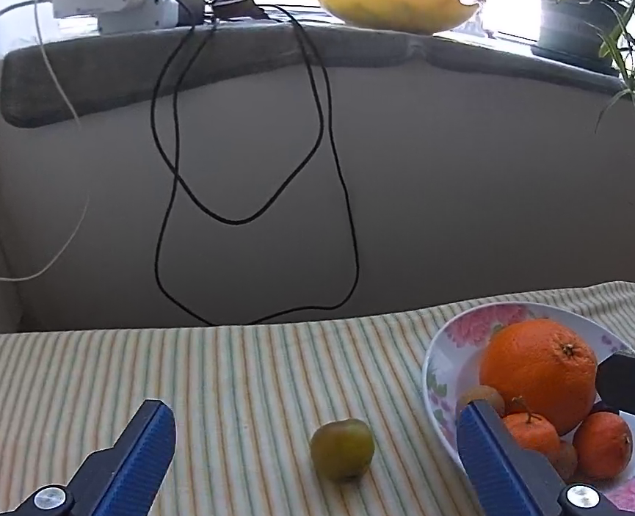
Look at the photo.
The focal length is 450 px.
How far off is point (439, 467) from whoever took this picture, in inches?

8.8in

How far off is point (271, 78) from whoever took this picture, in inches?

16.1in

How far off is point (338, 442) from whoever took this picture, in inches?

8.2in

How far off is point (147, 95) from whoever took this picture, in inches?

15.4in

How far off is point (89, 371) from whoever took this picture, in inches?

10.4in

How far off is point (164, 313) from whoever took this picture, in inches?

20.5in

